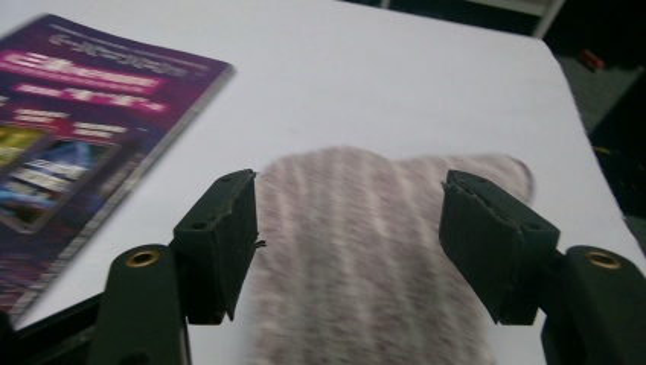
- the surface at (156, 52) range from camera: 28.8 cm
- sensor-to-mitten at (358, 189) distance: 21.4 cm
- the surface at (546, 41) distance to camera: 182.5 cm
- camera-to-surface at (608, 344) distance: 4.7 cm
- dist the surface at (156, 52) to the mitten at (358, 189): 21.9 cm
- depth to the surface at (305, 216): 19.9 cm
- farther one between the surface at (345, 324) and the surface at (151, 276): the surface at (345, 324)
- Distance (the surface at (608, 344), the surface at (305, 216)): 16.1 cm
